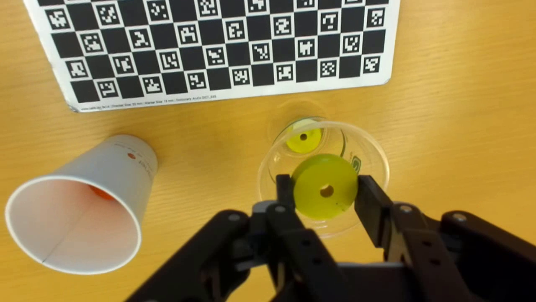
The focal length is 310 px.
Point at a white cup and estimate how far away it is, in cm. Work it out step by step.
Pixel: (125, 176)
Edge pixels: (66, 163), (121, 266)
Span in pixels = sqrt((121 - 66)^2 + (266 - 163)^2) = 117 px
True span: about 8.7 cm
Distance = focal length * true span / span in pixels = 310 * 8.7 / 117 = 23.1 cm
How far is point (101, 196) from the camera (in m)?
0.301
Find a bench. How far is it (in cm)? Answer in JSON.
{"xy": [209, 167], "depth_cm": 32.7}
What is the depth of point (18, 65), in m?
0.270
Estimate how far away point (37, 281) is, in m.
0.380
